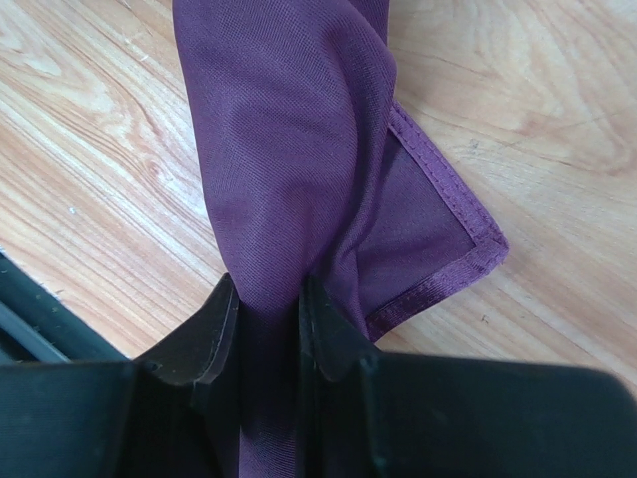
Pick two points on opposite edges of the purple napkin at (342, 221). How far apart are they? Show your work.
True span ≈ 8.3 cm
Edge pixels: (217, 240), (478, 201)
Apparent span = √((478 − 217)² + (240 − 201)²) = 264 px
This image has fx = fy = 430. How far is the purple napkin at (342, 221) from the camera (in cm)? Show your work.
Distance from the camera = focal length × true span / apparent span = 430 × 8.3 / 264 = 13.5 cm
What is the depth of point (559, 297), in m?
0.137
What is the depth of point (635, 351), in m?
0.134
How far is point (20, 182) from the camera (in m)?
0.178
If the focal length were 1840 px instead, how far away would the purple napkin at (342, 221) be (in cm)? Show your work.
Distance from the camera = focal length × true span / apparent span = 1840 × 8.3 / 264 = 57.8 cm
